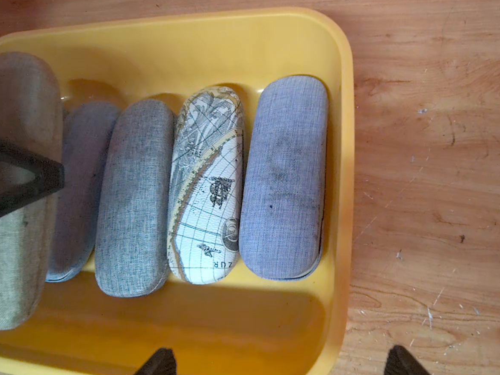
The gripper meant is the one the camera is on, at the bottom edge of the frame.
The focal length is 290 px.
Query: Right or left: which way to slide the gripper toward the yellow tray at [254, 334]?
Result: Left, that's it.
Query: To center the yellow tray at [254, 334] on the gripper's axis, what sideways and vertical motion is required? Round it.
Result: It's 1 inch left and 4 inches down.
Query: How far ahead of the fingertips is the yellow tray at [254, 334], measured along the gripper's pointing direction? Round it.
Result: About 4 inches.
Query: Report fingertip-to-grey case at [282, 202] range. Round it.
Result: roughly 5 inches
